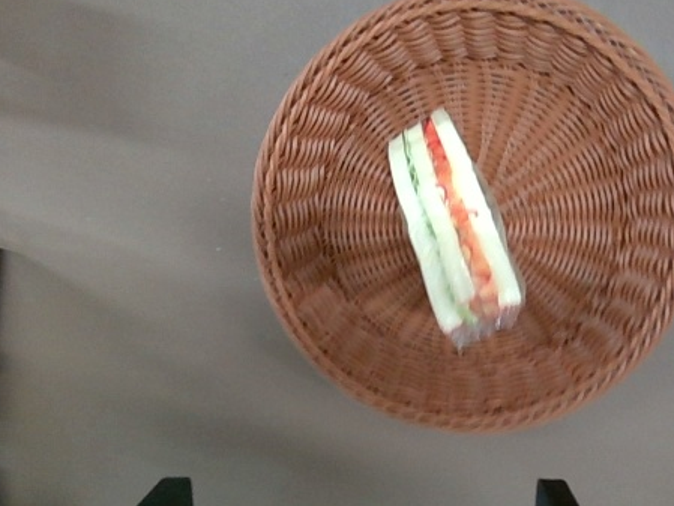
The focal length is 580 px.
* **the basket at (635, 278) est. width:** 28.9 cm
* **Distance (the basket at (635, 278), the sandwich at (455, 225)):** 14.8 cm
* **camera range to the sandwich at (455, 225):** 34.0 cm
